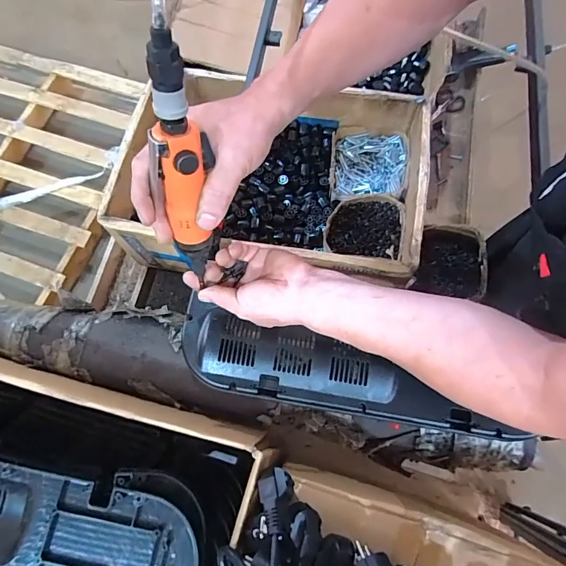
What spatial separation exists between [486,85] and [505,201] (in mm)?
441

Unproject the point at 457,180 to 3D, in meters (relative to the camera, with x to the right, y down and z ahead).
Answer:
(0.385, -0.226, 0.881)

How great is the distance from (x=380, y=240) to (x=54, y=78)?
1.751 m

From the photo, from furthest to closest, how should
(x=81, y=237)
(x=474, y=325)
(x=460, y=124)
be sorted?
(x=81, y=237) > (x=460, y=124) > (x=474, y=325)

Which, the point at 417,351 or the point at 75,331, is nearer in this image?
the point at 417,351

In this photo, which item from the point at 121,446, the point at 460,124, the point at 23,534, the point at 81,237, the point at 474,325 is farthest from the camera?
the point at 81,237

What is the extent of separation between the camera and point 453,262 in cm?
76.1

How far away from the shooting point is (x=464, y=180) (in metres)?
0.879

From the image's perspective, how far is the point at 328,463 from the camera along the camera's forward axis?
2.219 feet

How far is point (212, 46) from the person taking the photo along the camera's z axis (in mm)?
850

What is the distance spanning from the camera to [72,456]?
52.0 cm

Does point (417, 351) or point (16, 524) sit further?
point (16, 524)

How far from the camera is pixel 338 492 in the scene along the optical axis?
1.451 ft

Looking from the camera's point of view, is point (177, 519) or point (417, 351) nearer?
point (417, 351)

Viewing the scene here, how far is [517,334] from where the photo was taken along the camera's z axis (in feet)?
1.248

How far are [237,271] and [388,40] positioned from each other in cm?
29.0

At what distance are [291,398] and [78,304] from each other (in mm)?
370

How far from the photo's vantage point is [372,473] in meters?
0.669

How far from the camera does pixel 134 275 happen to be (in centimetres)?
85.3

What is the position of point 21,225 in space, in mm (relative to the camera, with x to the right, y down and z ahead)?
(-1000, -219, 1520)

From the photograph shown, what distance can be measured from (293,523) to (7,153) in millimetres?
1867

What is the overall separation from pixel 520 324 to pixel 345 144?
0.538 metres

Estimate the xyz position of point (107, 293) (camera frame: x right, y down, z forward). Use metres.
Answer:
(-0.369, 0.022, 0.838)
